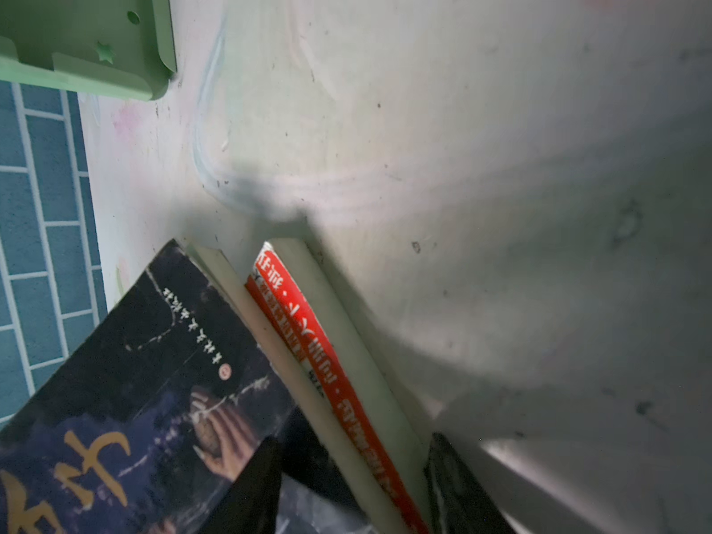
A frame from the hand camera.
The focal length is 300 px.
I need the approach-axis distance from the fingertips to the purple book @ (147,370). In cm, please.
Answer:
About 1.9 centimeters, forward only.
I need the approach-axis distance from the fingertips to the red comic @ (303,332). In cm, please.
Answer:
About 1.9 centimeters, forward only.
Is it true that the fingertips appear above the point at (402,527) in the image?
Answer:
Yes.
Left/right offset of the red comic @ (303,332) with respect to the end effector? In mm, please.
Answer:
I'd say 15 millimeters left.
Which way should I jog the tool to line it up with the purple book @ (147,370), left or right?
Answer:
Left!
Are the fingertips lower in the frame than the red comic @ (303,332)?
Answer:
Yes.
